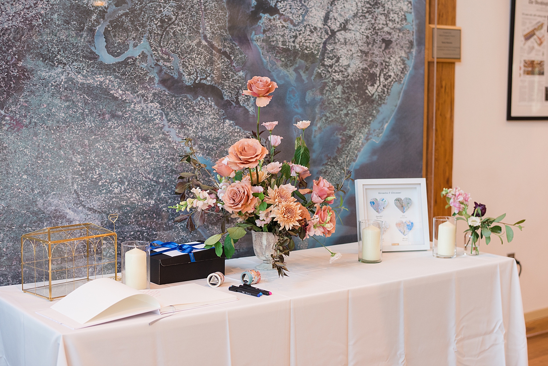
**how far apart the gold glass card box at column 65, row 258 and the open guest book at column 126, row 301
Tell me briefly.**
roughly 1.1 feet

**The floral arrangement at column 258, row 190 width? Tell me briefly.**
Maybe 1.5 feet.

**Tell me the actual length of the gold glass card box at column 65, row 258. Tell me briefly.**
It's about 0.9 feet long.

**What's the z-distance of the open guest book at column 126, row 301 from the camera? Tell me briefly.**
Roughly 5.8 feet from the viewpoint.

